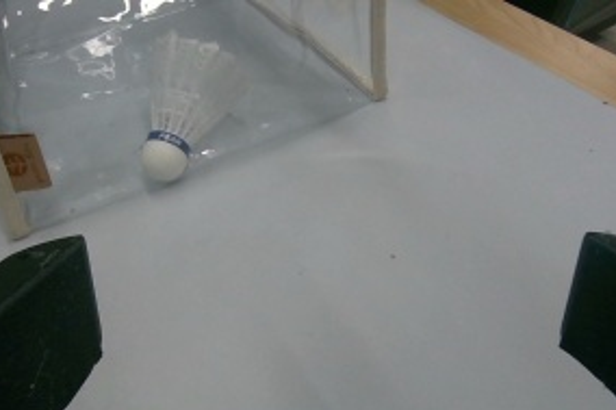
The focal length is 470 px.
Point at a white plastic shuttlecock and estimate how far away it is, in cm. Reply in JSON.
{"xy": [200, 83], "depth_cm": 28.0}
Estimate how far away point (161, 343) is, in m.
0.216
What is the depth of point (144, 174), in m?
0.282
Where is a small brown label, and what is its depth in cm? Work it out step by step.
Pixel: (20, 150)
Endpoints: (14, 134), (33, 190)
Size in pixels = √((33 - 14)² + (190 - 134)²) = 59 px
True size ≈ 2.9 cm
Distance = focal length × true size / size in pixels = 470 × 2.9 / 59 = 23.1 cm
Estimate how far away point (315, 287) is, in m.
0.233
